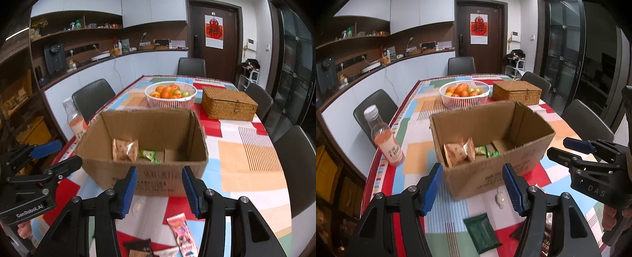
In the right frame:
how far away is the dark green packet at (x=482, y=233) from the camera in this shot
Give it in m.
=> Around 0.190 meters.
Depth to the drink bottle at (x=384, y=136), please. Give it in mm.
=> Estimated at 258 millimeters.
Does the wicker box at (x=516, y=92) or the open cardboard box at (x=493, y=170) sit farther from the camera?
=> The wicker box is the more distant one.
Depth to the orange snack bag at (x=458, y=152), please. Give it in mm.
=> It's 304 millimeters away.
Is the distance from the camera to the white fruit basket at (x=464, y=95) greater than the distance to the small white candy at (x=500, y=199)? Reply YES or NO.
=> YES
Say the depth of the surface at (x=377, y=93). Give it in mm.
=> I'd say 648 millimeters.
